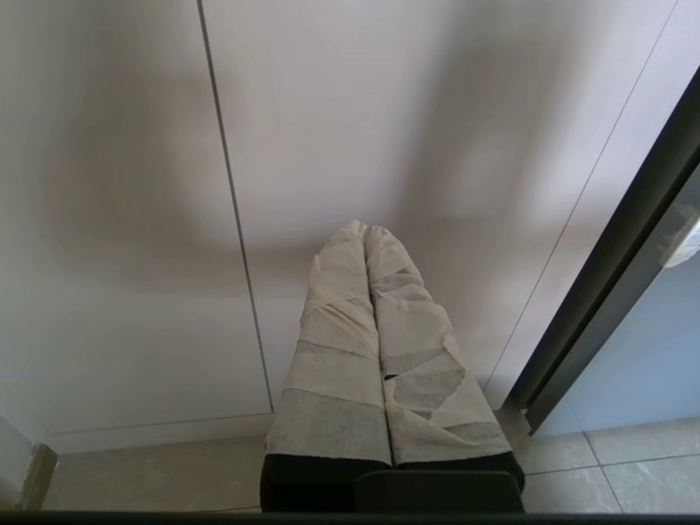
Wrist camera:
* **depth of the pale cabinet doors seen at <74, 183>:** 49 centimetres
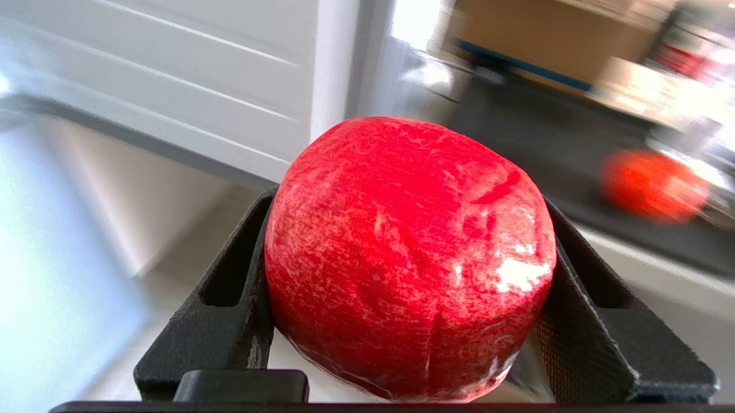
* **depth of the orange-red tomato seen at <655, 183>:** 40 centimetres
